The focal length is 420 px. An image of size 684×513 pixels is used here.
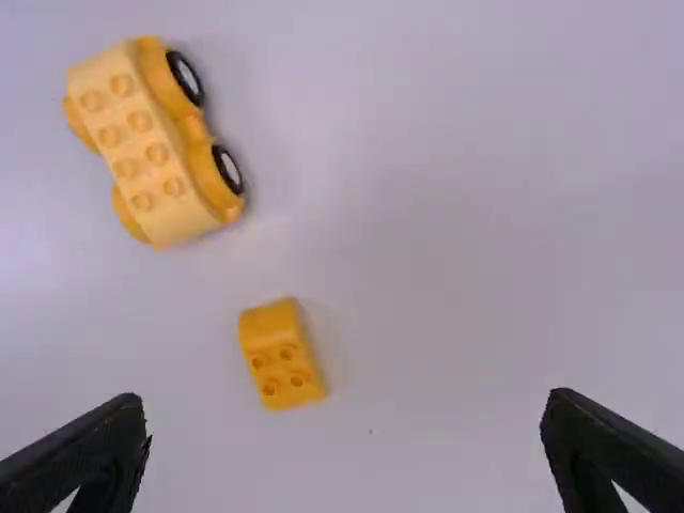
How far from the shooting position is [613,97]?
208mm

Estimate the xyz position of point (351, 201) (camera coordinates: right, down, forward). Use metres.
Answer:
(0.004, -0.032, 0.225)

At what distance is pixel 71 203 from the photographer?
0.23 metres

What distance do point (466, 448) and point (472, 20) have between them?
23.6 centimetres

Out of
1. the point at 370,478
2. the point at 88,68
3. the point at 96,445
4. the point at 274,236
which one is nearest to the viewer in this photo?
the point at 96,445

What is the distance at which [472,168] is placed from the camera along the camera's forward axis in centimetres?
21.8

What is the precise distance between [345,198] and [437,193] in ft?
0.16

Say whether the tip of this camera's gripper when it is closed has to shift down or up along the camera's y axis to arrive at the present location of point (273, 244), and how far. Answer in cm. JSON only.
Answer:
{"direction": "up", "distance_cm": 4.4}

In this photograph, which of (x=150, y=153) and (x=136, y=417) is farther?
(x=150, y=153)

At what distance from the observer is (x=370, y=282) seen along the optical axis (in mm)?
233

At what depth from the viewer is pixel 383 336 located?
9.43 inches

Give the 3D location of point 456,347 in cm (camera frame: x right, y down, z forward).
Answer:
(6.5, 4.9, 23.9)

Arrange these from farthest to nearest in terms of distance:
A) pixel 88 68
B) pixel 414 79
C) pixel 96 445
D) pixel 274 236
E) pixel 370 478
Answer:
pixel 370 478
pixel 274 236
pixel 414 79
pixel 88 68
pixel 96 445

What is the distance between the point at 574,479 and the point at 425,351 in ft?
0.52

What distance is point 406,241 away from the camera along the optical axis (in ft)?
0.75

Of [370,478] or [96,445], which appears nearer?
[96,445]

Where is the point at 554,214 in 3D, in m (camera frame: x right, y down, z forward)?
(0.112, -0.025, 0.221)

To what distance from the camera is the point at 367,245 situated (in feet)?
0.75

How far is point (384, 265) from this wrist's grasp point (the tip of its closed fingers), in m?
0.14

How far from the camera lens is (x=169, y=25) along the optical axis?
21.1cm

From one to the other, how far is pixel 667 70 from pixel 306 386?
0.793 ft

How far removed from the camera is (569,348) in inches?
9.27

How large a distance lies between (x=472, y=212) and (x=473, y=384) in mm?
100

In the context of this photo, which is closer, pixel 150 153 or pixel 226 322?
pixel 150 153

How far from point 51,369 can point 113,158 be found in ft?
0.50

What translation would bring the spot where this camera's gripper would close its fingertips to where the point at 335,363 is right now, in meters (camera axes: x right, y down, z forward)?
(-0.005, 0.025, 0.150)

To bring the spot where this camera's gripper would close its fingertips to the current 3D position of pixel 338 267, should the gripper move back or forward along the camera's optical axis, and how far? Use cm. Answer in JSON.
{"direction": "forward", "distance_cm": 13.8}
